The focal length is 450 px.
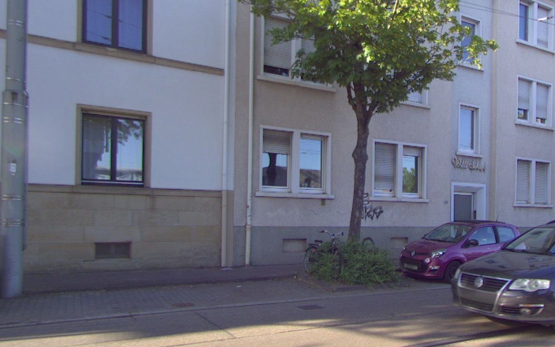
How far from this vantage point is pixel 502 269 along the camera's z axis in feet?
19.9

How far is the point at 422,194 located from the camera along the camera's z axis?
1475 cm

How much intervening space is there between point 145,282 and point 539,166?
52.6 feet

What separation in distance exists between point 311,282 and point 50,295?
16.1 ft

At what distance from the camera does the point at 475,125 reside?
53.6 ft

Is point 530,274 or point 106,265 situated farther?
point 106,265

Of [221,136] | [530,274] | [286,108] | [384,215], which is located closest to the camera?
[530,274]

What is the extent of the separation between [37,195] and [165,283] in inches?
134

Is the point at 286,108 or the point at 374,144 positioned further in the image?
the point at 374,144

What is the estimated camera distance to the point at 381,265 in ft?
32.2

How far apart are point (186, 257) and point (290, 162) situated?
380cm

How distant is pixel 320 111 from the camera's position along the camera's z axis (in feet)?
43.7

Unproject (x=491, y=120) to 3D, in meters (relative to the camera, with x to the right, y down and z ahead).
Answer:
(8.16, -1.98, 16.45)

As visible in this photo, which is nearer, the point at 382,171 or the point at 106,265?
the point at 106,265

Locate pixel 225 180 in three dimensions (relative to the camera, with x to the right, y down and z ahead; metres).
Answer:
(-1.33, 0.20, 12.00)

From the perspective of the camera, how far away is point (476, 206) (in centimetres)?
1621

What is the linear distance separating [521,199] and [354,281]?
11.3m

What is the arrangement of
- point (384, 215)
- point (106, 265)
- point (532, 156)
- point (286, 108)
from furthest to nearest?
point (532, 156) > point (384, 215) > point (286, 108) > point (106, 265)

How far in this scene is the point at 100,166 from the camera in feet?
37.3

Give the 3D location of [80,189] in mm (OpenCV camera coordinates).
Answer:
(-4365, 363, 10605)

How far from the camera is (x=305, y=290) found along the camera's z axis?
9147 millimetres

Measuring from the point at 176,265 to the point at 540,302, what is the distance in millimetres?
8368

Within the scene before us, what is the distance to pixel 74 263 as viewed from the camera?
10.5 meters
